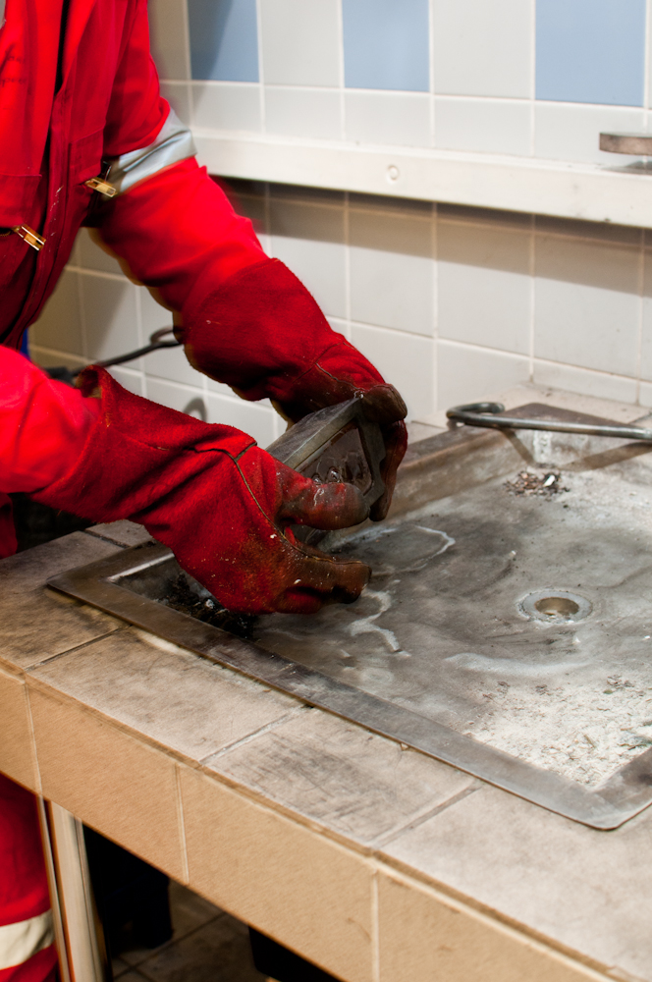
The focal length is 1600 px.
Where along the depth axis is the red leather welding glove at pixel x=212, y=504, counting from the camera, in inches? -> 53.9 inches
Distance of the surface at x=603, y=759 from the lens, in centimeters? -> 126.5 centimeters
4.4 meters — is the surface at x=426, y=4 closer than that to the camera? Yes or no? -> Yes
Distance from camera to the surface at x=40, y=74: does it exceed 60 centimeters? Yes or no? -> Yes
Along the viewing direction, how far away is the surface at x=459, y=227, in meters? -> 2.024 meters
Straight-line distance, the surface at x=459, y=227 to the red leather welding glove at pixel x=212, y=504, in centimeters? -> 78.6 centimeters
